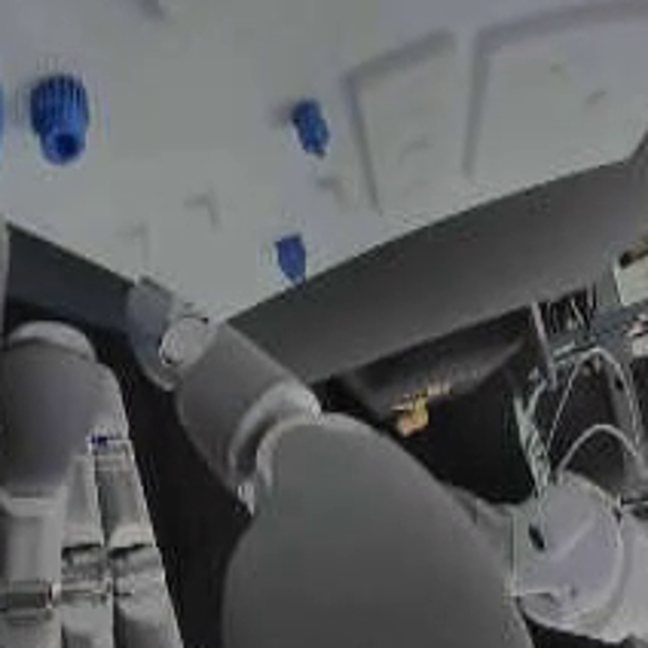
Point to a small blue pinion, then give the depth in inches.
(59, 117), 4.8 in
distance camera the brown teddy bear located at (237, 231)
No brown teddy bear in this image
